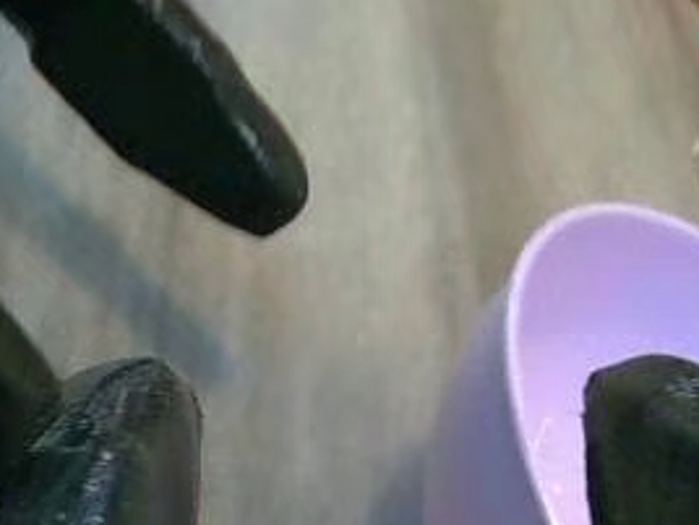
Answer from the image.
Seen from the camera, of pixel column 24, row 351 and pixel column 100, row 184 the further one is pixel column 100, row 184.
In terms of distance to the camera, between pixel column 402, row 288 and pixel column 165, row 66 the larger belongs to pixel column 402, row 288.
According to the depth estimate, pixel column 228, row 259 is 22.5 centimeters from the camera.
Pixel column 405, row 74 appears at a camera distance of 31.8 centimeters.
